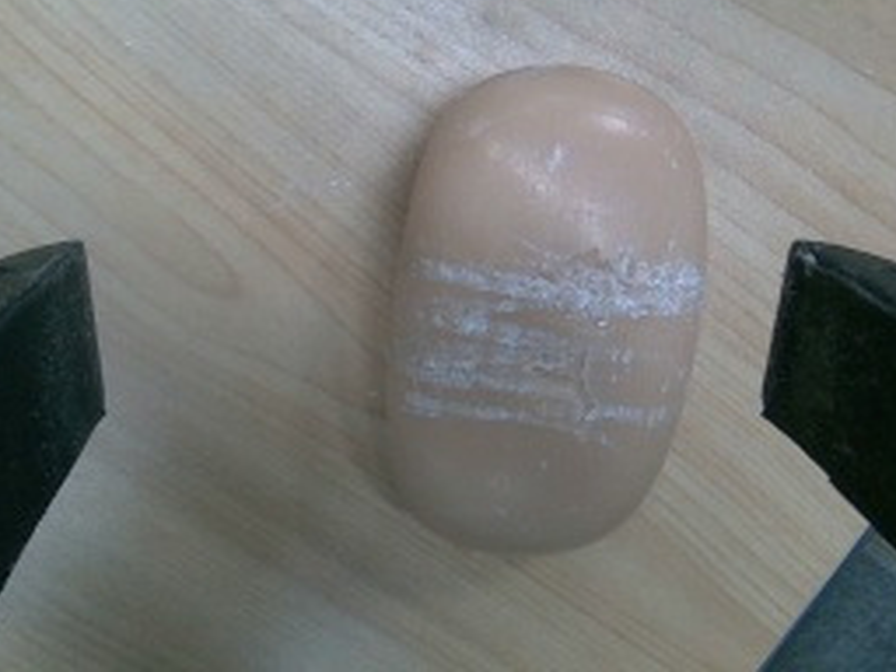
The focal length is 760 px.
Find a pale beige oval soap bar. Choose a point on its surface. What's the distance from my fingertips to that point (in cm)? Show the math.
Where the fingertips would meet: pixel (450, 295), depth ≈ 11.2 cm
Pale beige oval soap bar: pixel (554, 232), depth ≈ 13.1 cm
Forward = object depth − fingertip depth = 13.1 − 11.2 = 1.9 cm
Right of the fingertips ≈ 1.9 cm
Down from the fingertips ≈ -1.0 cm
Distance = √(forward² + right² + down²) = √(1.9² + 1.9² + (-1.0)²) = 2.9 cm
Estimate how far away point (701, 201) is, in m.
0.14
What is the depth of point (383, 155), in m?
0.15
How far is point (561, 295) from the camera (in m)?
0.13
